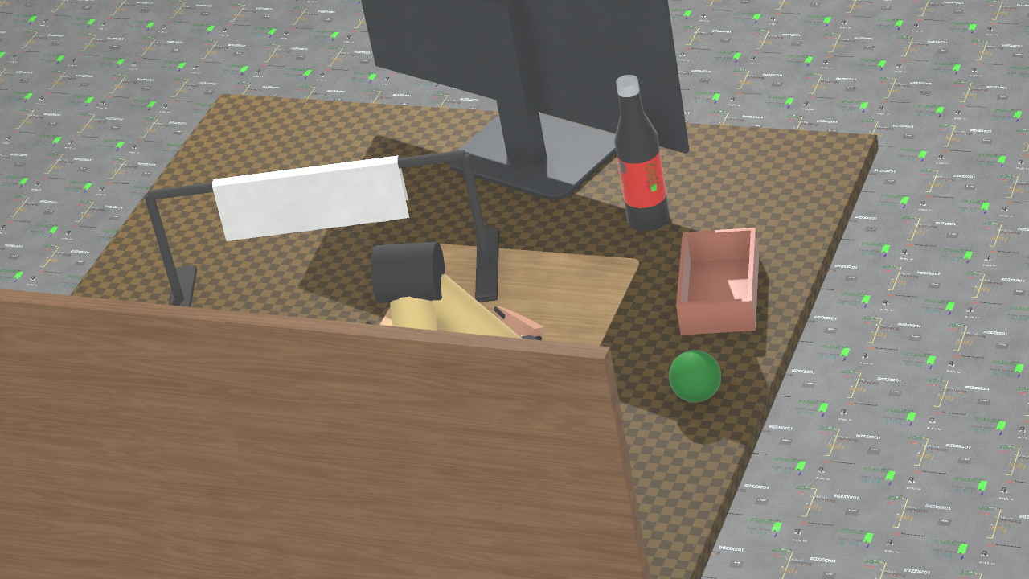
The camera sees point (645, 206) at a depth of 3.70 metres.
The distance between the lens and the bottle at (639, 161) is 3.66 metres.
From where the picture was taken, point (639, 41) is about 3.64 metres away.
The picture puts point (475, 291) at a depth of 3.66 metres.
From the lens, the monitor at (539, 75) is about 3.81 metres away.
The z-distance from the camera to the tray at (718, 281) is 3.60 metres.
